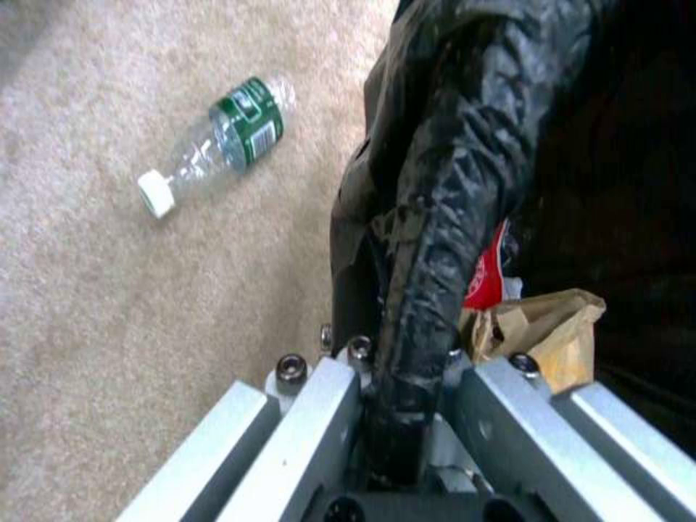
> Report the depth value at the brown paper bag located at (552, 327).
about 223 millimetres
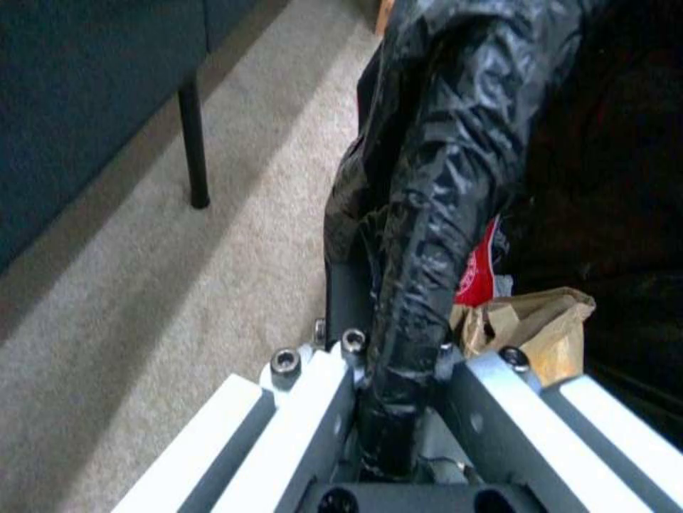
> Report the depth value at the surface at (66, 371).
about 381 millimetres
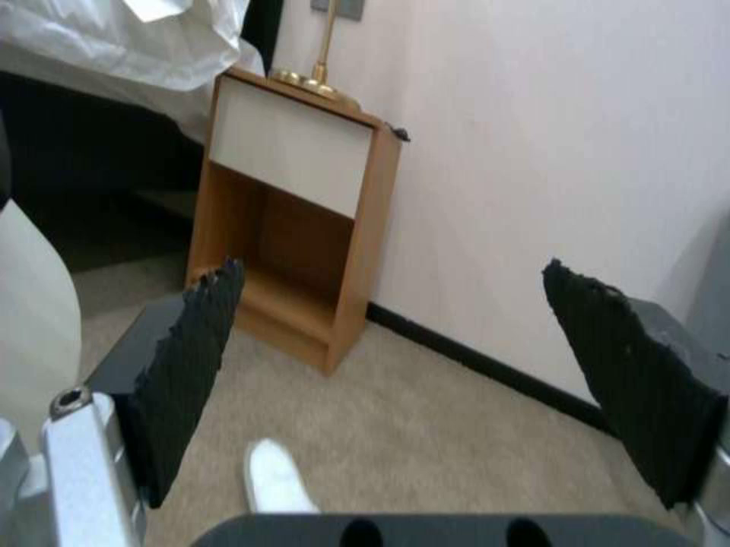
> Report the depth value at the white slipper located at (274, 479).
about 510 millimetres
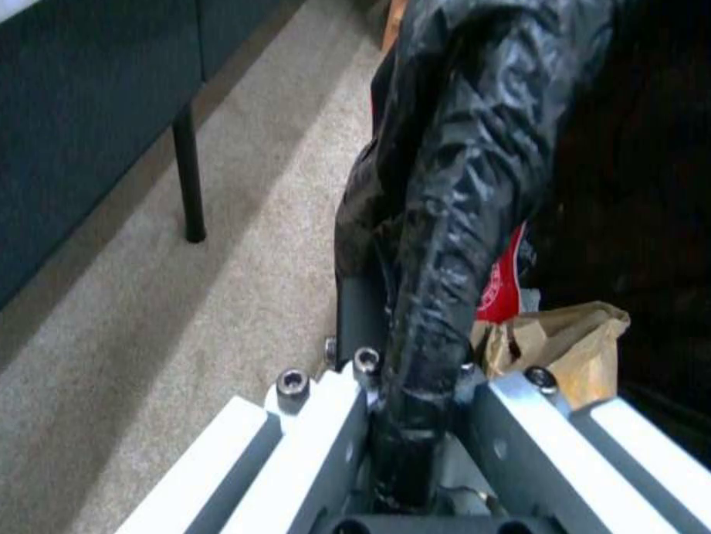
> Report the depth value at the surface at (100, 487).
about 367 millimetres
